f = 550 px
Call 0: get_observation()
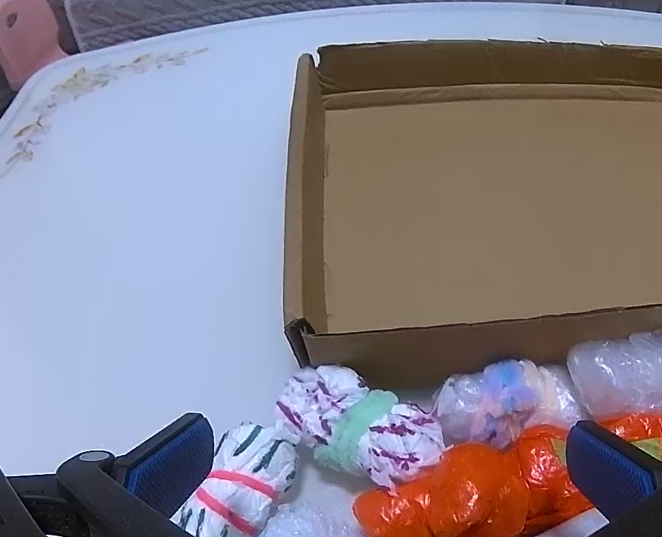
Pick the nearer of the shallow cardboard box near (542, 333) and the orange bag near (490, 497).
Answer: the orange bag
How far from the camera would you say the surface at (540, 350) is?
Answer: roughly 203 millimetres
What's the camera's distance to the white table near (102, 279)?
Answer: roughly 296 millimetres
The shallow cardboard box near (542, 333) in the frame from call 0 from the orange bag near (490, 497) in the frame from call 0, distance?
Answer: roughly 71 millimetres
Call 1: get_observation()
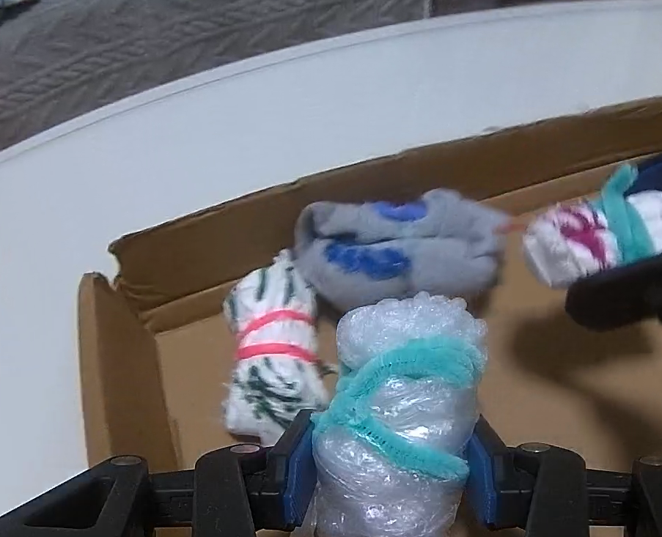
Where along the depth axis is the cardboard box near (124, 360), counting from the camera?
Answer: roughly 178 millimetres
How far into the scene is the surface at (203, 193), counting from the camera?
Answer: roughly 271 millimetres
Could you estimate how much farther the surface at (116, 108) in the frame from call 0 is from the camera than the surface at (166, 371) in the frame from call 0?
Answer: roughly 176 millimetres
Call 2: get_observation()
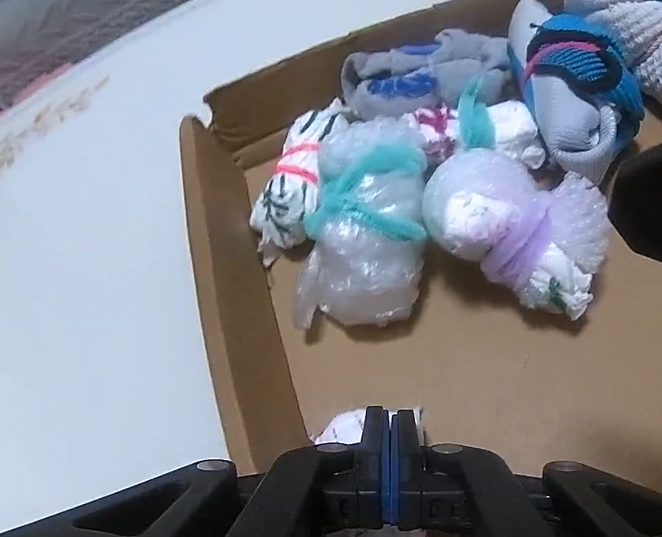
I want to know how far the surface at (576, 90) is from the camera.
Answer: roughly 180 millimetres
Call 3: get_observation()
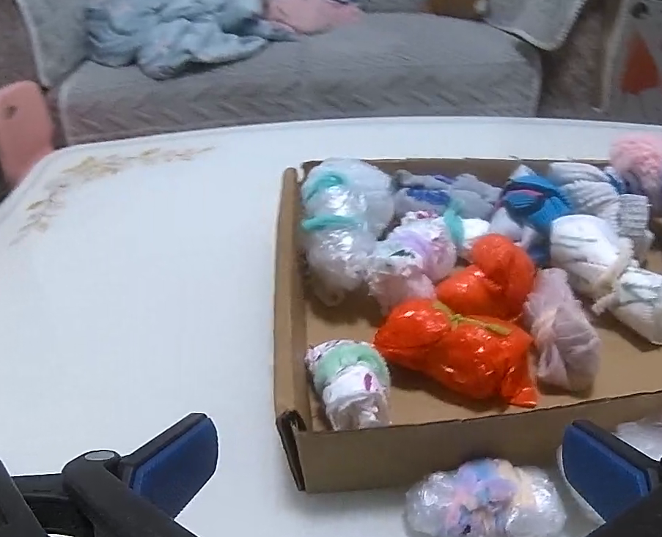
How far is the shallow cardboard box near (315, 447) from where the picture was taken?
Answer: roughly 196 millimetres
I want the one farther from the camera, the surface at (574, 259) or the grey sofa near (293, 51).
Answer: the grey sofa near (293, 51)
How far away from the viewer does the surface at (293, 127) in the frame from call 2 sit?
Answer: roughly 242 millimetres
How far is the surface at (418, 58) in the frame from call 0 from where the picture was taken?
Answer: roughly 355 millimetres
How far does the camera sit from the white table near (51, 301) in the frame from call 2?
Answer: roughly 279 millimetres
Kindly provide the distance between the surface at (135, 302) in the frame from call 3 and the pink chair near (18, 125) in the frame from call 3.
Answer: roughly 891 millimetres
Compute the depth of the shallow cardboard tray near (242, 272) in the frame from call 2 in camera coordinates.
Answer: roughly 207 millimetres
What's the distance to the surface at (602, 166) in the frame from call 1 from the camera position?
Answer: roughly 236 millimetres
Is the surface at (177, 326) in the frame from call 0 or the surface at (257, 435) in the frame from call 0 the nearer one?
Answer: the surface at (257, 435) in the frame from call 0
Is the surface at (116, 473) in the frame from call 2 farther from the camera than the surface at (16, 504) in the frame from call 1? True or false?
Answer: true
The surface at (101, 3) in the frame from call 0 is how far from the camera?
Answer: roughly 1029 millimetres
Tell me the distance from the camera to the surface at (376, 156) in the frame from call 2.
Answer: roughly 186 millimetres
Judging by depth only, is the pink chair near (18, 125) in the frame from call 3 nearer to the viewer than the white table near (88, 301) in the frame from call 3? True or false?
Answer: false
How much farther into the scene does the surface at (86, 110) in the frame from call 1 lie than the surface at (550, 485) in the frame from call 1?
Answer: roughly 843 millimetres
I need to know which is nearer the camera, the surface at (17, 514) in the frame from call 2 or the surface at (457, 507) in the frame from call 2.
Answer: the surface at (457, 507) in the frame from call 2
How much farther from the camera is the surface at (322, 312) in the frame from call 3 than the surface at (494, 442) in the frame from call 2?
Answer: 140 millimetres
